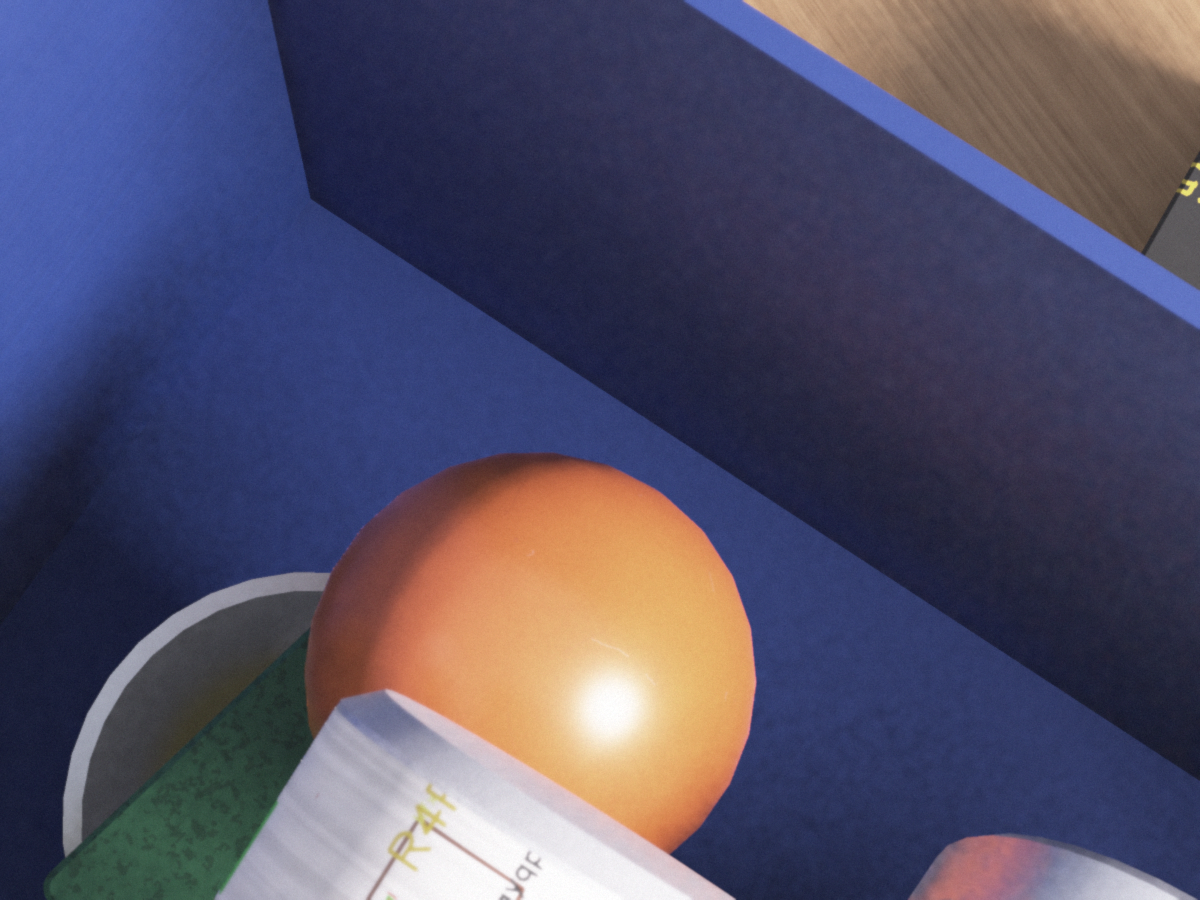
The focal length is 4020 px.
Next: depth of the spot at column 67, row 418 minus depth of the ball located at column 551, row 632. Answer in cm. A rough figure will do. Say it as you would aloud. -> eleven centimetres
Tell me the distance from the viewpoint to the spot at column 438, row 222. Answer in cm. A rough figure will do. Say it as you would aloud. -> sixty-nine centimetres
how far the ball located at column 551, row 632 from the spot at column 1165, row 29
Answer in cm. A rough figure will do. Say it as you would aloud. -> twenty-three centimetres
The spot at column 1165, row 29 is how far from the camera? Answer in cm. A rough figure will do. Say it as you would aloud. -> seventy-four centimetres
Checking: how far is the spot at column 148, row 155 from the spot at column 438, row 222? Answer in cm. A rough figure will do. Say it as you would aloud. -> eight centimetres
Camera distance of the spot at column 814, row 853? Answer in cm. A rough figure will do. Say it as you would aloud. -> seventy centimetres
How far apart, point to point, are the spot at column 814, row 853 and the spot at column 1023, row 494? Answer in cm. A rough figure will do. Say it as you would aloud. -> eleven centimetres
